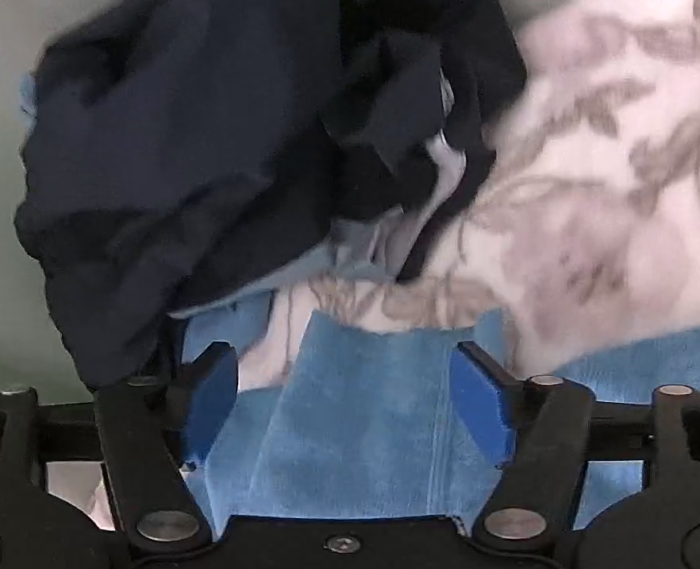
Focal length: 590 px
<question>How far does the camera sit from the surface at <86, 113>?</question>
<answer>23.0 cm.</answer>
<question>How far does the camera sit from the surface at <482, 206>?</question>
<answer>24.0 cm.</answer>
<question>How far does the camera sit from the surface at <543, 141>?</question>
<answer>22.9 cm.</answer>
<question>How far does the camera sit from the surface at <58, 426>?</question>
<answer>8.0 cm.</answer>
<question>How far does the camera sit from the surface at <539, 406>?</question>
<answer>9.8 cm.</answer>
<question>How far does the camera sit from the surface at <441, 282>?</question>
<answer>24.1 cm.</answer>
